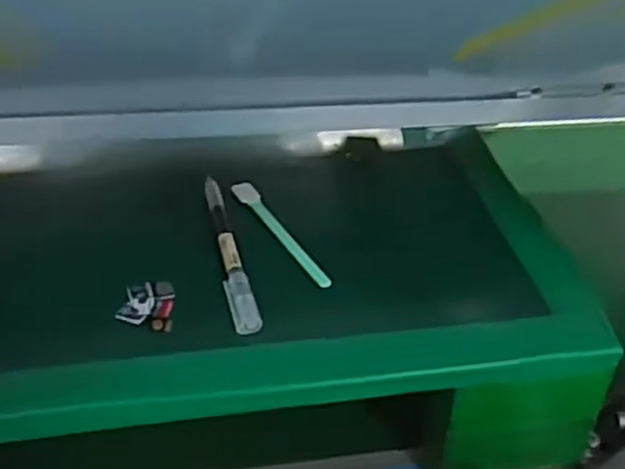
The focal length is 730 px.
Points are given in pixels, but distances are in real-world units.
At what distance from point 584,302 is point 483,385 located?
7.4cm

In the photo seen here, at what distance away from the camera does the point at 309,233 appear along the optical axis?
59.2cm

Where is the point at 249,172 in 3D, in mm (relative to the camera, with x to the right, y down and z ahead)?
(-51, -51, 601)

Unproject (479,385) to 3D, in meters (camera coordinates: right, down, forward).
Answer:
(0.091, 0.083, 0.399)

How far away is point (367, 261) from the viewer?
1.884 feet

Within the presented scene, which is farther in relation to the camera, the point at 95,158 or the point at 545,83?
the point at 95,158

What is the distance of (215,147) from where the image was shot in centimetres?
58.8

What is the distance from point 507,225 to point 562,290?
0.07 meters

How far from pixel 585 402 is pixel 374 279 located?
191 mm

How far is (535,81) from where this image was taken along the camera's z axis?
419mm

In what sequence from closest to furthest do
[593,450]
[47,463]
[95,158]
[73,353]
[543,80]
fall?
[543,80]
[593,450]
[47,463]
[95,158]
[73,353]

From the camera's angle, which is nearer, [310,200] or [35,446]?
[35,446]

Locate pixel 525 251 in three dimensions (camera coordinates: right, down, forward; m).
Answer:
(0.131, 0.011, 0.451)

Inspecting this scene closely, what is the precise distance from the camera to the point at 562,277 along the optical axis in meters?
0.42

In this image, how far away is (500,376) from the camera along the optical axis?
394 mm

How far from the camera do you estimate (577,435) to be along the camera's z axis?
440mm

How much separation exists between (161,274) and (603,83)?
0.43 m

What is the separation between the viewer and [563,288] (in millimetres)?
419

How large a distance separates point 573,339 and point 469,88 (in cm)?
15.6

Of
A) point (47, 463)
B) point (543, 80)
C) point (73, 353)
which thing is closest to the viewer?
point (543, 80)

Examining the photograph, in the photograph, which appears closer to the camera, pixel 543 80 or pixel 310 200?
pixel 543 80

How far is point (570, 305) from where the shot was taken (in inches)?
16.28

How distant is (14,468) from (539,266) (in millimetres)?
368
